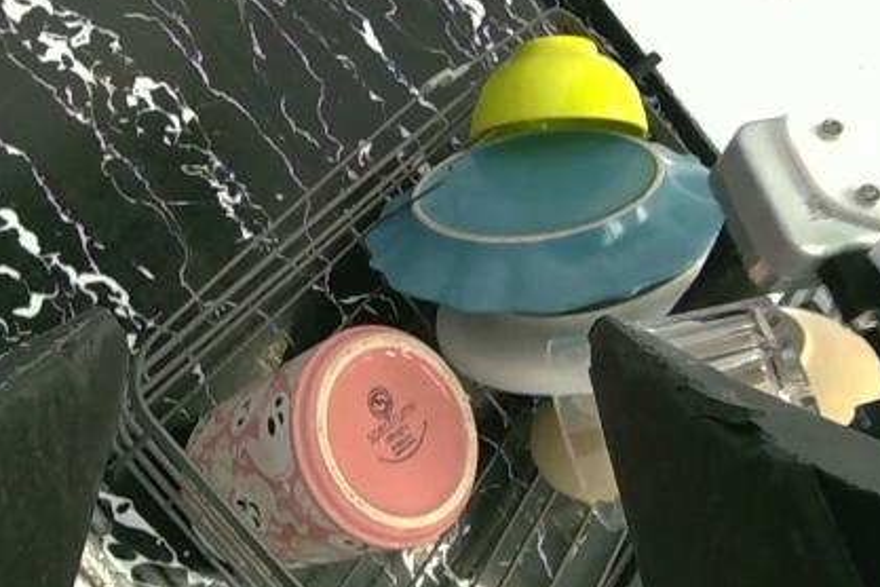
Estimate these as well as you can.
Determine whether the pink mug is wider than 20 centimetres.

No.

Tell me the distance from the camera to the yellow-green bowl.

Approx. 49.4 centimetres.

